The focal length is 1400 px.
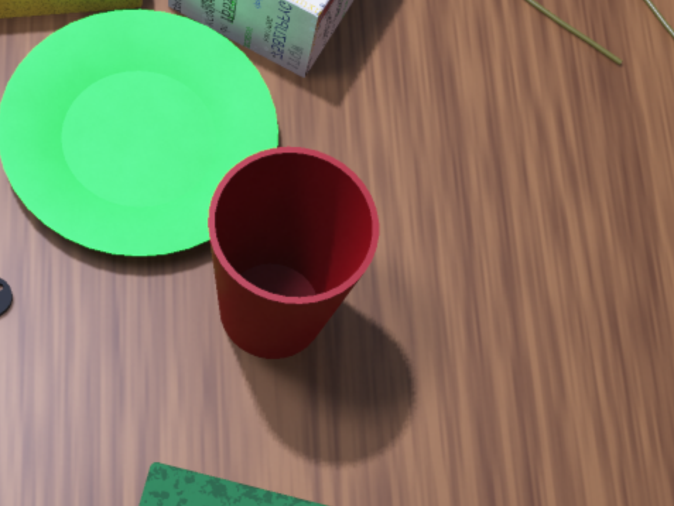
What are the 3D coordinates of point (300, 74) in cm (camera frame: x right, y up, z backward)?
(-2.0, 9.8, -77.1)

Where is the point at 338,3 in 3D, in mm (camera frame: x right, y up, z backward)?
(1, 134, -754)

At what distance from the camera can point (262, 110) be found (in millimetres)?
746

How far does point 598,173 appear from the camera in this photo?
0.775m

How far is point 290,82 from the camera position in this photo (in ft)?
2.529

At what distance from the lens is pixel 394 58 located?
2.579 ft

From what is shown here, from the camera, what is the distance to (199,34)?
2.490 feet

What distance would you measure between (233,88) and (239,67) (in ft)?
0.041

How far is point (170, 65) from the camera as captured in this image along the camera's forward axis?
2.484 ft

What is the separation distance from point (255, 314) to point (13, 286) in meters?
0.143

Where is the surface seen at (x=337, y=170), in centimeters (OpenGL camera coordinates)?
(0.0, 3.8, -63.6)

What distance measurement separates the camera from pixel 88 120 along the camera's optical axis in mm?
740

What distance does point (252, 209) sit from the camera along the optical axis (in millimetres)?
667

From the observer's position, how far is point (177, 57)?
2.482ft
